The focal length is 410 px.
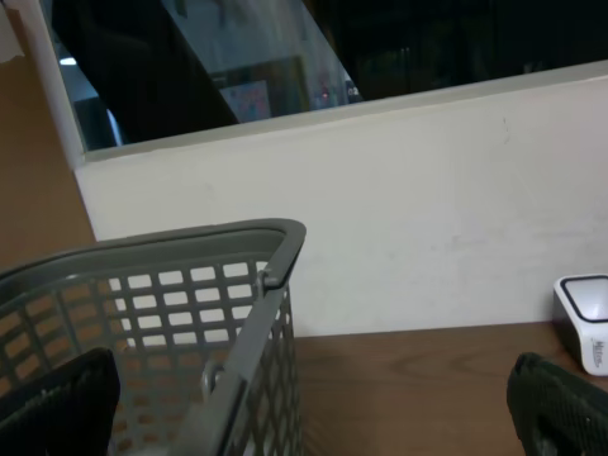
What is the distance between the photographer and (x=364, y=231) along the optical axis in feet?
2.16

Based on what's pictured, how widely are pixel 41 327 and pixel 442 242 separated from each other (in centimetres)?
53.8

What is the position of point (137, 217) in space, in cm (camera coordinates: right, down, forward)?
(-29.1, -1.9, 72.4)

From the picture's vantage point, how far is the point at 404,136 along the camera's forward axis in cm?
60.5

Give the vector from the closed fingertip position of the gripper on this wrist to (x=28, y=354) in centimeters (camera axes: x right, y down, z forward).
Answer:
(-26.1, 8.5, 29.5)

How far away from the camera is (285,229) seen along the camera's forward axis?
0.34 m

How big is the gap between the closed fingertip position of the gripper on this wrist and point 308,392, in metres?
0.52

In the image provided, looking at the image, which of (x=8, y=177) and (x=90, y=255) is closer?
(x=90, y=255)

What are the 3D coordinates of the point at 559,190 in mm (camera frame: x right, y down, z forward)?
(371, -54, 586)

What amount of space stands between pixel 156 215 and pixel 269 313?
1.939 ft

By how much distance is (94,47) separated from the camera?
69.4 cm

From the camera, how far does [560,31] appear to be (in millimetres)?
569

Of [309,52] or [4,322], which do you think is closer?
[4,322]

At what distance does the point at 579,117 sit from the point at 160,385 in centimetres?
63.3

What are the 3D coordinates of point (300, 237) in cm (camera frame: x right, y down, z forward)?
(-0.2, 0.7, 29.4)

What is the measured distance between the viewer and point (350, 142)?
62.3cm

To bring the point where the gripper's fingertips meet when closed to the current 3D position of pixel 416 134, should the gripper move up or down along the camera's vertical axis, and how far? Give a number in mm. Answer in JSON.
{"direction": "up", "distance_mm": 171}

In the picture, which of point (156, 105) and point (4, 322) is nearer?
point (4, 322)

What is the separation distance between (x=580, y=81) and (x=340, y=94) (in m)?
0.33

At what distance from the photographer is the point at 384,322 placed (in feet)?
2.28

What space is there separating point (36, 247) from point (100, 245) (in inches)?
11.01

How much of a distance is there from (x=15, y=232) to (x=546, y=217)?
2.533ft

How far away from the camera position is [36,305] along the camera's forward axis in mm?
419

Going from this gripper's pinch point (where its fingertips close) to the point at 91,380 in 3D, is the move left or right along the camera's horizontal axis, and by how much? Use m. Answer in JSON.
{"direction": "left", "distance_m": 0.045}

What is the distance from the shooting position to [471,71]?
0.60 metres
